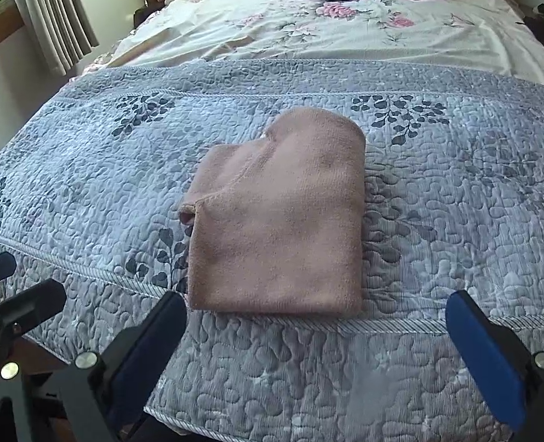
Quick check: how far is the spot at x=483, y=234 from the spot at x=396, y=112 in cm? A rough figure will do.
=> 31 cm.
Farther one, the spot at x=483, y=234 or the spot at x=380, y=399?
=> The spot at x=483, y=234.
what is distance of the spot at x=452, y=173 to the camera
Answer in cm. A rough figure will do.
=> 42 cm.
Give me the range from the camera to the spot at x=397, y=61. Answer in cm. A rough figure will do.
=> 68 cm.
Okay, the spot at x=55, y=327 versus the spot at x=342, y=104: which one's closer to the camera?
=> The spot at x=55, y=327.
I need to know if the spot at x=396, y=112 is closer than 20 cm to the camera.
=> No.
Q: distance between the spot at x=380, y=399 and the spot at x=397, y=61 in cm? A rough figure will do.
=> 74 cm.
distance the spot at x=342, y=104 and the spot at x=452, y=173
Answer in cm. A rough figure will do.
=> 29 cm.
